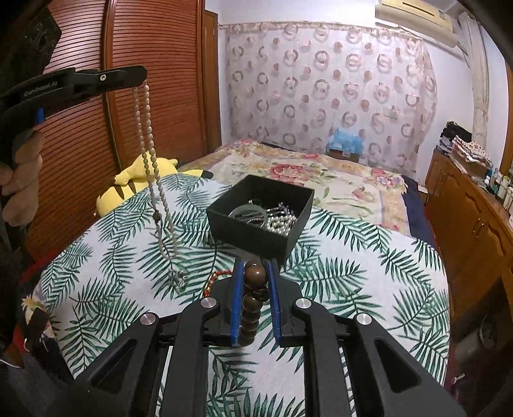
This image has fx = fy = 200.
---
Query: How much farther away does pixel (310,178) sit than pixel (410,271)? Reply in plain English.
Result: Approximately 869 mm.
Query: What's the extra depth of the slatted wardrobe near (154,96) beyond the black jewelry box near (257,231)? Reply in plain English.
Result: Looks like 615 mm.
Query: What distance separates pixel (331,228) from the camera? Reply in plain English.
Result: Roughly 324 mm from the viewpoint.
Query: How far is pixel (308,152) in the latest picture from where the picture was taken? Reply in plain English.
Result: About 2060 mm.
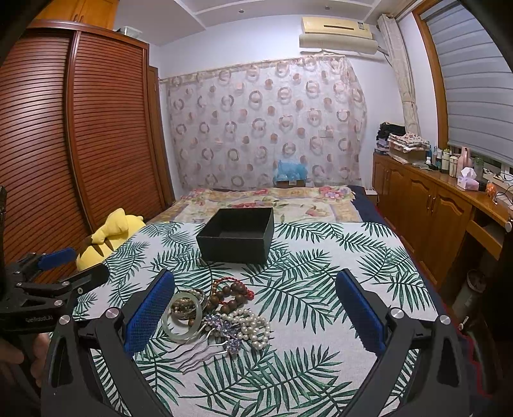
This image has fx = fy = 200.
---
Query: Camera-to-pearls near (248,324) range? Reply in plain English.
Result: 234 mm.
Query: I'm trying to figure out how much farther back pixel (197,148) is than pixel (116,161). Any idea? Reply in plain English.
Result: 1260 mm.
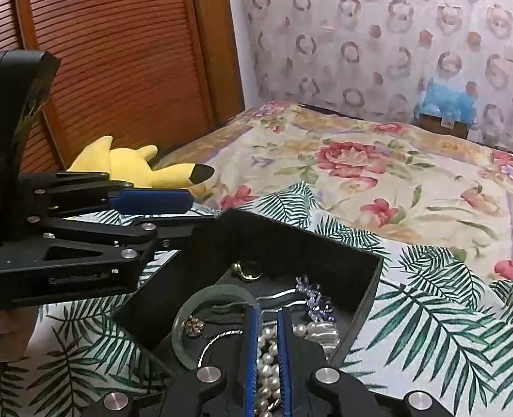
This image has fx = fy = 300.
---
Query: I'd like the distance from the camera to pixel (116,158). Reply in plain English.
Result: It's roughly 680 mm from the lens.
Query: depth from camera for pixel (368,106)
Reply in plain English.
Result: Roughly 1828 mm.
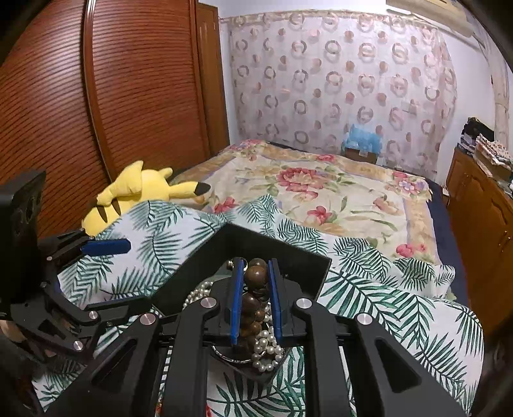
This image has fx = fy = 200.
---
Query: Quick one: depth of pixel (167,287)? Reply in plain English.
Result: 169 mm, roughly.
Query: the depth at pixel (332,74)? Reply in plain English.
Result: Estimated at 1353 mm.
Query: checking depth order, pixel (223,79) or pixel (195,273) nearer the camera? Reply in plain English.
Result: Pixel (195,273) is closer.
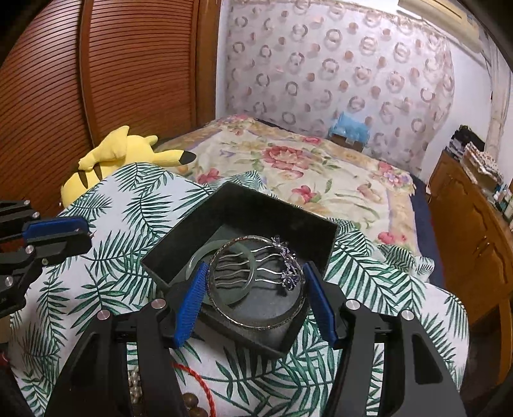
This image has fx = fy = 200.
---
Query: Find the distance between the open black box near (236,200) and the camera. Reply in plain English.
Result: That's 216 mm.
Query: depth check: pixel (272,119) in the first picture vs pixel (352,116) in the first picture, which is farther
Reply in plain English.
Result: That's pixel (272,119) in the first picture.
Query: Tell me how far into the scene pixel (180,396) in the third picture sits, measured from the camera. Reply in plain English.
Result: I'd say 64 mm.
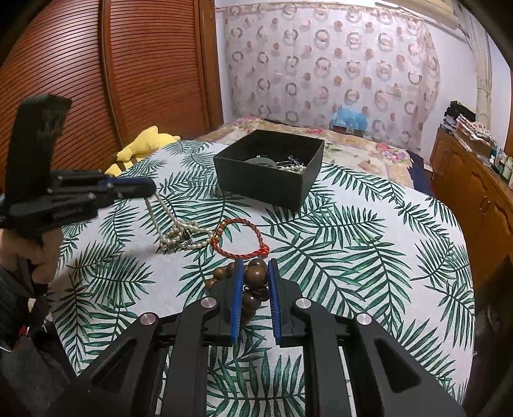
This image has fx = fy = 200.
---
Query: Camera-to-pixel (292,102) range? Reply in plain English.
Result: Close to 1850 mm.
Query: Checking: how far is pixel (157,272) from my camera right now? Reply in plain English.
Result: About 193 mm.
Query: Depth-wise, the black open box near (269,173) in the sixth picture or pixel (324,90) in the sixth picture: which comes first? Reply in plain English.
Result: The black open box near (269,173) in the sixth picture, by the look of it.
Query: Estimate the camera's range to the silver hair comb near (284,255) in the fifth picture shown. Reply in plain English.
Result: Looks like 196 mm.
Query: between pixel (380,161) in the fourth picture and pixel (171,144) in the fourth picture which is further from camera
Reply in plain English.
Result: That would be pixel (380,161) in the fourth picture.
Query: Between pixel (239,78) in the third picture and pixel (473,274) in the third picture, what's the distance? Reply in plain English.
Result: My estimate is 2169 mm.
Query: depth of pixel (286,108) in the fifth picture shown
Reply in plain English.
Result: 1767 mm.
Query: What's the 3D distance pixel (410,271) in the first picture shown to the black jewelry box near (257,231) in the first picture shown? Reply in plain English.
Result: Close to 253 mm.
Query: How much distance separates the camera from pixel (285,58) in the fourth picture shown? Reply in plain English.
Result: 1440 mm or so.
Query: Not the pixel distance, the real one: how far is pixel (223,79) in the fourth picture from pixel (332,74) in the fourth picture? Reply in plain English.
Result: I'd say 1193 mm.
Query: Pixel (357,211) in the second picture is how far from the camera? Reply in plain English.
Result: Roughly 1122 mm.
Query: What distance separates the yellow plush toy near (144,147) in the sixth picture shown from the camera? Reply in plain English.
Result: The depth is 652 mm.
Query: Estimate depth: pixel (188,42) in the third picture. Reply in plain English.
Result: The camera is 1121 mm from pixel (188,42) in the third picture.
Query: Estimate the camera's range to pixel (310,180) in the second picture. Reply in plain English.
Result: Estimated at 2169 mm.
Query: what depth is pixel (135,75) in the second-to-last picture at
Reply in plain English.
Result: Pixel (135,75) in the second-to-last picture sits about 642 mm away.
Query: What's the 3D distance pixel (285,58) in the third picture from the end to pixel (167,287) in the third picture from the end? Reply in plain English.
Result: Somewhere around 2071 mm.
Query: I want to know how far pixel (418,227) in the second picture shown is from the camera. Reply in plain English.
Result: Roughly 1117 mm.
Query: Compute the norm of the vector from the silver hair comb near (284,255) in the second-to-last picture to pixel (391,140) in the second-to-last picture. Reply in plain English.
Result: It comes to 1911 mm.
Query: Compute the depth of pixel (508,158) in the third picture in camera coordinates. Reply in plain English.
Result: It's 881 mm away.
